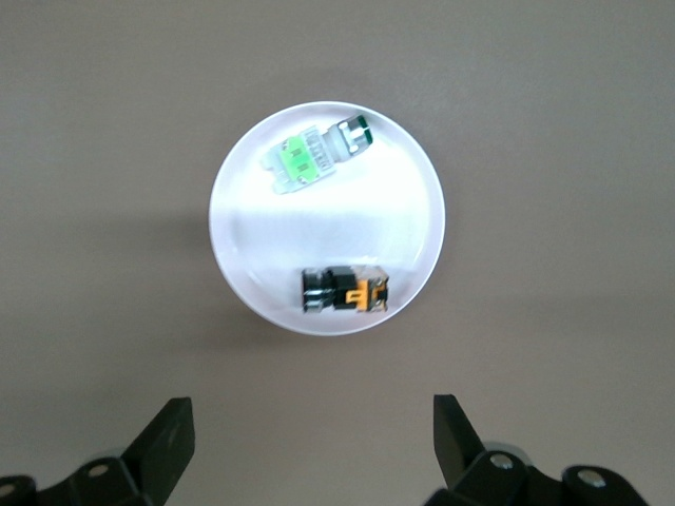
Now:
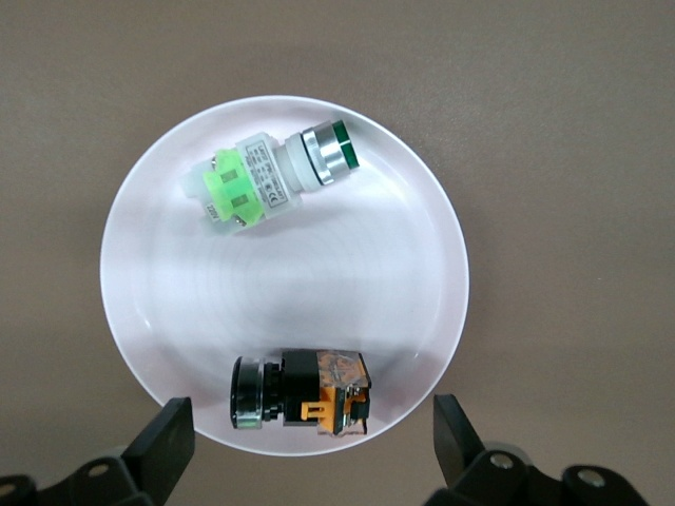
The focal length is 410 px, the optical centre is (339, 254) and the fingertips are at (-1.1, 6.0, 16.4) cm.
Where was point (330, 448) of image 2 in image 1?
[362, 326]
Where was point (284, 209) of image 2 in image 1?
[330, 171]
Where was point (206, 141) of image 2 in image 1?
[273, 132]
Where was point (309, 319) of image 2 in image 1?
[344, 246]
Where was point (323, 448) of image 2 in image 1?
[358, 326]
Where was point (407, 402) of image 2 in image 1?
[410, 292]
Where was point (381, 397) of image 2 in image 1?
[393, 289]
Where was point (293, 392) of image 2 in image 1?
[341, 285]
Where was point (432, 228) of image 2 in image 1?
[420, 180]
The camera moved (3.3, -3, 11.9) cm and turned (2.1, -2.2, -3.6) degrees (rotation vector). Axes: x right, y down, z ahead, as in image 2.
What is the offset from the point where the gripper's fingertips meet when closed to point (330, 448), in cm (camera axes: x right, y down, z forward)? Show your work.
Match in image 1: (362, 326)
Lens distortion: small
With the camera's turn undone = (362, 326) rotated by (-2.1, 2.2, 3.6) degrees = (373, 344)
Shift in y = 344 - 448 = -104 px
Pixels from centre = 344 - 254 = 90 px
Depth = (focal length * move down - pixels from centre * move ahead) / shift = (410 * (-3) - 90 * 11.9) / (-104) = (-1230 - 1071) / (-104) = -2301 / (-104) = 22.1 cm
Right of the camera = (x - centre x) * depth / focal length = (330 - 339) * 22.1 / 410 = -0.5 cm
Down from the camera = (y - centre y) * depth / focal length = (448 - 254) * 22.1 / 410 = 10.5 cm
Offset = (right, down, depth) - fingertips = (-0.5, 10.5, 22.1) - (-1.1, 6.0, 16.4) = (0.6, 4.5, 5.7) cm
Between the fingers? no
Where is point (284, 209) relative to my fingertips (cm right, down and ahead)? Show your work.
Match in image 1: (330, 171)
Lens distortion: small
With the camera's turn undone = (330, 171) rotated by (-2.1, 2.2, 3.6) degrees = (350, 187)
Shift in x = 350 - 284 = 66 px
Pixels from centre = 350 - 339 = 11 px
Depth = (focal length * move right - pixels from centre * move ahead) / shift = (410 * 3.3 - 11 * 11.9) / 66 = (1353 - 130.9) / 66 = 1222.1 / 66 = 18.5 cm
Right of the camera = (x - centre x) * depth / focal length = (284 - 339) * 18.5 / 410 = -2.5 cm
Down from the camera = (y - centre y) * depth / focal length = (209 - 254) * 18.5 / 410 = -2.0 cm
Offset = (right, down, depth) - fingertips = (-2.5, -2.0, 18.5) - (-1.1, 6.0, 16.4) = (-1.4, -8.0, 2.1) cm
Between the fingers? no
